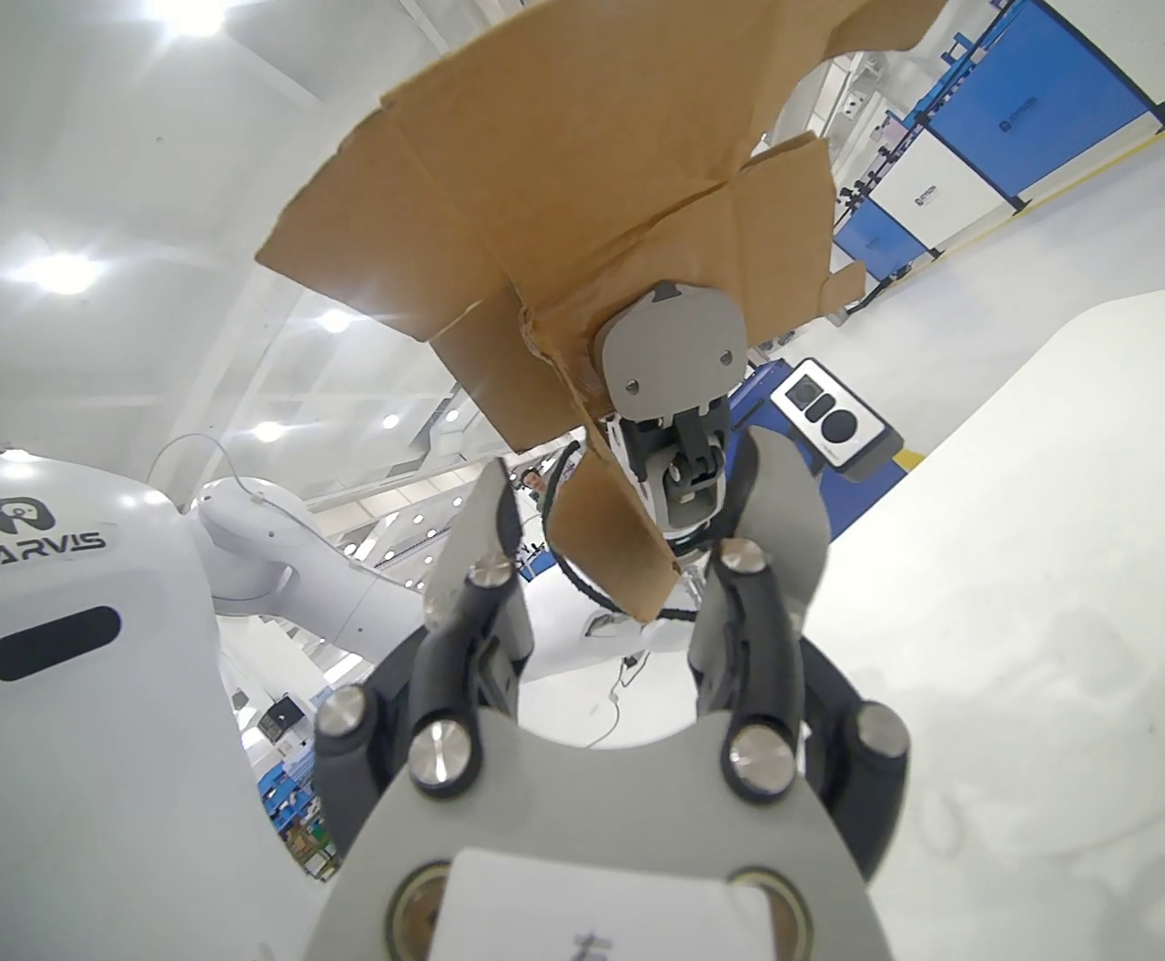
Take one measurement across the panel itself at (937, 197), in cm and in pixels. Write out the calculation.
Real size ≈ 84.0 cm
Edges: (897, 161), (968, 225)
Apparent size = √((968 − 897)² + (225 − 161)²) = 96 px
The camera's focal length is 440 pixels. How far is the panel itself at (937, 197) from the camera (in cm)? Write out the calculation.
Distance from the camera = focal length × real size / apparent size = 440 × 84.0 / 96 = 385.0 cm
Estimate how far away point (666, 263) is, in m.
0.143
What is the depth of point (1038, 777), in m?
0.229
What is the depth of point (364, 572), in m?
0.462
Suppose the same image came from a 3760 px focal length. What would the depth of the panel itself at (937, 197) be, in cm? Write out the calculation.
Distance from the camera = focal length × real size / apparent size = 3760 × 84.0 / 96 = 3290.0 cm
